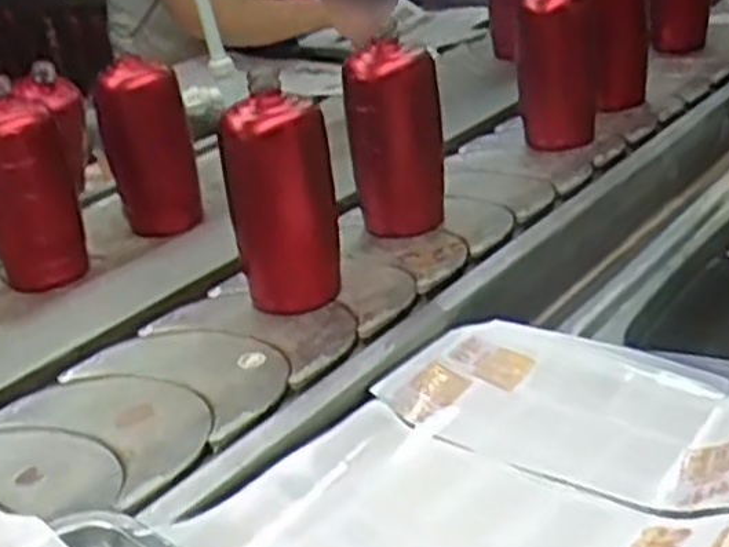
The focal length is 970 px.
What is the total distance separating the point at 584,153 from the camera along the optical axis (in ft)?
3.594

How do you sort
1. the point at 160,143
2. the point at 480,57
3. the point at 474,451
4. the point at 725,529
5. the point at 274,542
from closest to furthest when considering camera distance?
the point at 725,529, the point at 274,542, the point at 474,451, the point at 160,143, the point at 480,57

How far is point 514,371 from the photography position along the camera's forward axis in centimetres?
68.0

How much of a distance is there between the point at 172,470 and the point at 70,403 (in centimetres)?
14.4

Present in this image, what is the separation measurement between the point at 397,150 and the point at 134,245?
0.288 m

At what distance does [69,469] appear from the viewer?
0.636 m

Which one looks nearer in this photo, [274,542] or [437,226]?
[274,542]

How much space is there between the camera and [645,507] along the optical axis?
1.778 feet

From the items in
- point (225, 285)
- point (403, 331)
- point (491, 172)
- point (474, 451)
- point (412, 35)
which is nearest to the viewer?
point (474, 451)

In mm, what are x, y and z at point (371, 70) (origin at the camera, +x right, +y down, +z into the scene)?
(6, -185, 887)

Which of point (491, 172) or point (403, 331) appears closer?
point (403, 331)

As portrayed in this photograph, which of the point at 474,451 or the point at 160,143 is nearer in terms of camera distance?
the point at 474,451

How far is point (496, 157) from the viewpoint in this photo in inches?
43.96

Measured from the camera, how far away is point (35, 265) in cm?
90.5

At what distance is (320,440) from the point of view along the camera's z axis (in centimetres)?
61.9

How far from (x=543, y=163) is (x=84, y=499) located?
0.663 m

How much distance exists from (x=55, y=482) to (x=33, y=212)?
333 millimetres

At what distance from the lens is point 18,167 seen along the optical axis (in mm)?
864

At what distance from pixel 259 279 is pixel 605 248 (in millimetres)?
353

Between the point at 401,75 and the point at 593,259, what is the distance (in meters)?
0.258

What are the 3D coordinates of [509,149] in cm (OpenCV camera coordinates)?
(16.8, -14.4, 113.3)

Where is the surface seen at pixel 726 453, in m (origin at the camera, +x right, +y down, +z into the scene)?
(0.204, 0.102, 0.553)

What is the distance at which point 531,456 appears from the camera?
603 millimetres
